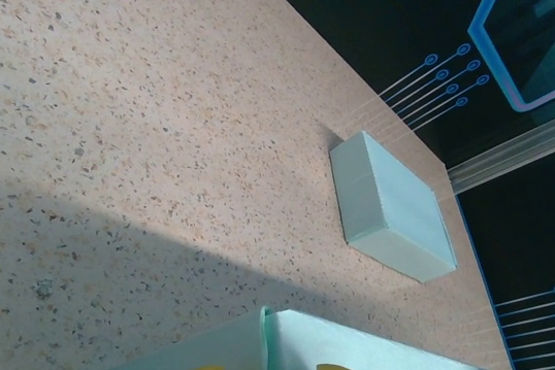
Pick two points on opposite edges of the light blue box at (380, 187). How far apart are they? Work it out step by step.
True size ≈ 15.9 cm
Opposite edges: (361, 132), (411, 277)
Size in the image = √((411 − 361)² + (277 − 132)²) = 153 px
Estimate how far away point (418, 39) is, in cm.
53.6
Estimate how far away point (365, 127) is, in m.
0.513
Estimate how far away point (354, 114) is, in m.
0.498
